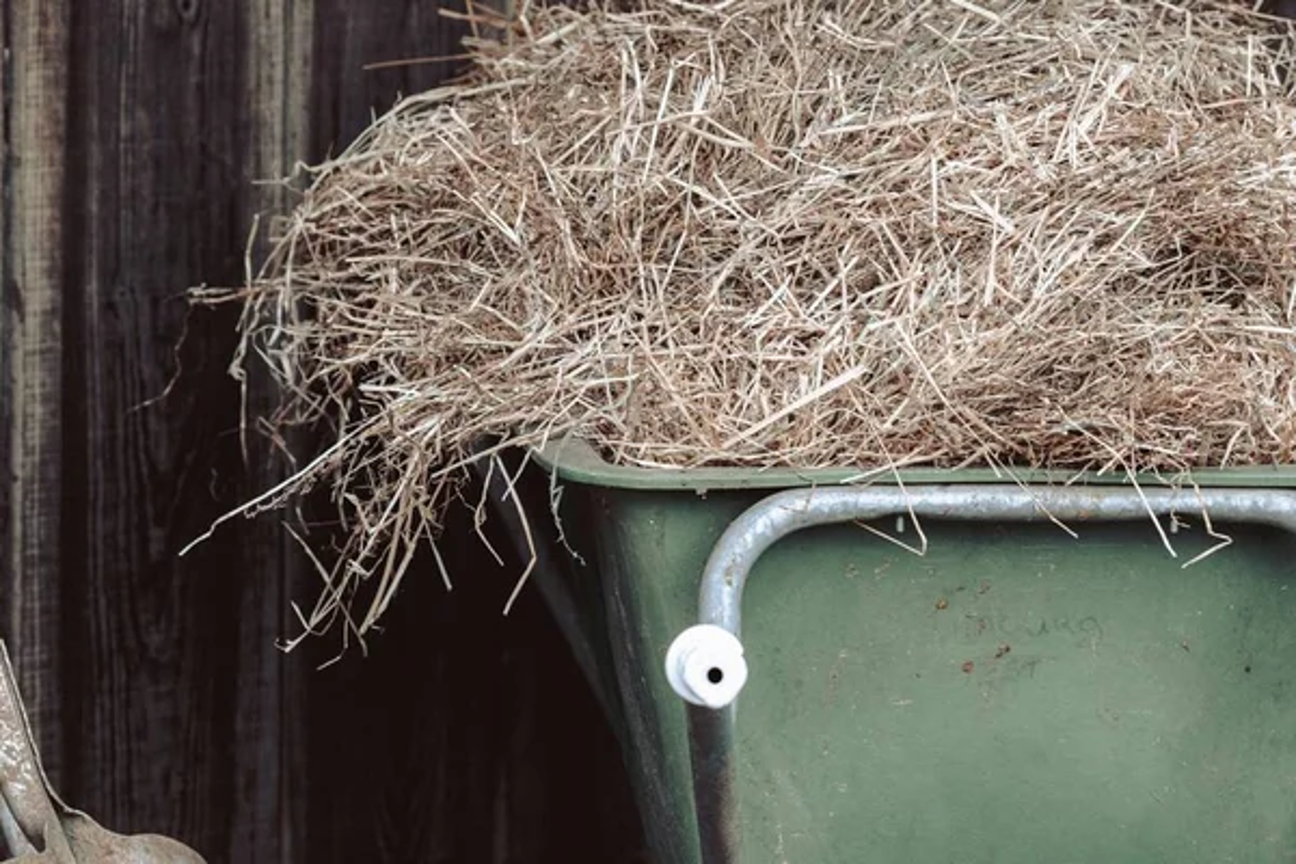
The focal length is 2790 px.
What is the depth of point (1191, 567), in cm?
190.0
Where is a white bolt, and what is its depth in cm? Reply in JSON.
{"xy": [707, 666], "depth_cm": 176.9}
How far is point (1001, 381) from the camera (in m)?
1.917
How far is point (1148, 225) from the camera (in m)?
2.117
